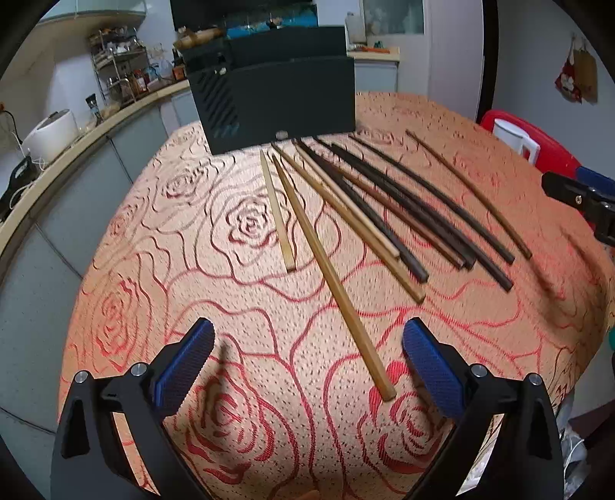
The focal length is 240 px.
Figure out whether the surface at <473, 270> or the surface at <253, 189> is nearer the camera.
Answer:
surface at <473, 270>
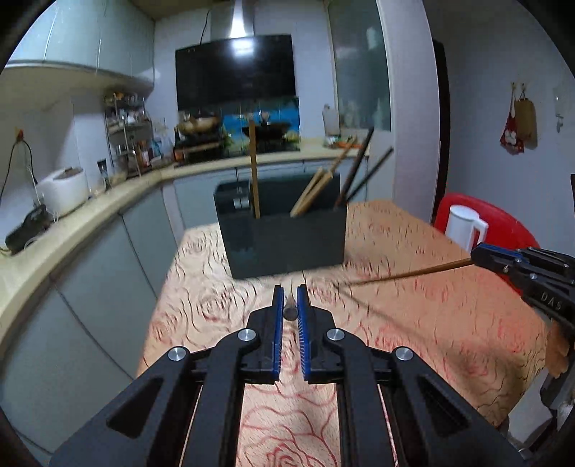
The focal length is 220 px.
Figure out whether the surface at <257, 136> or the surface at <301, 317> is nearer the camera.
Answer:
surface at <301, 317>
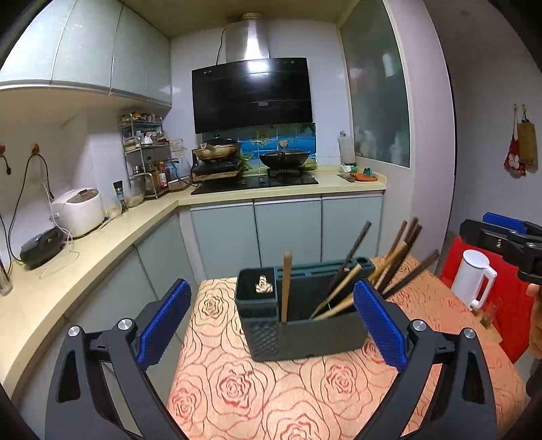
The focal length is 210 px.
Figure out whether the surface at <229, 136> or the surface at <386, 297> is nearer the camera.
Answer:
surface at <386, 297>
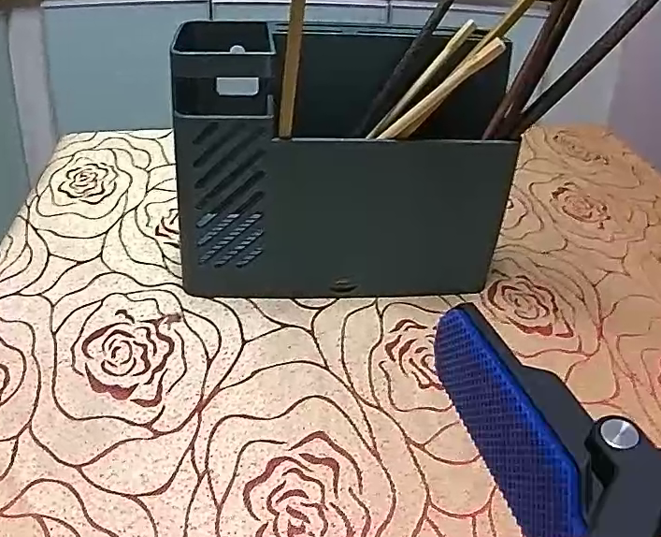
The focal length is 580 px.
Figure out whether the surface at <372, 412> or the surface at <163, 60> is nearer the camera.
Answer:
surface at <372, 412>
